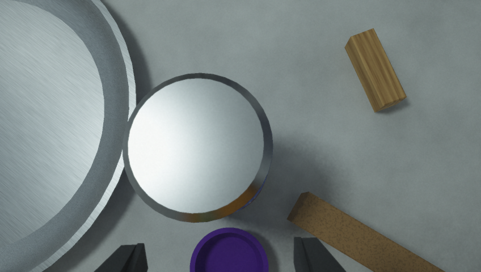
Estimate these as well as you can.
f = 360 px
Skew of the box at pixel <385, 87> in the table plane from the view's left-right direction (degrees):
69 degrees
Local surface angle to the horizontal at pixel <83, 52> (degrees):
0 degrees
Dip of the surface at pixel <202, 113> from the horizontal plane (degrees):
0 degrees
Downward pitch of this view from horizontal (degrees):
79 degrees
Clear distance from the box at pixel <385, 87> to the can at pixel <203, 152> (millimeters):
90 mm
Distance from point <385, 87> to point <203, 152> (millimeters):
164 mm
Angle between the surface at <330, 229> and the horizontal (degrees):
0 degrees
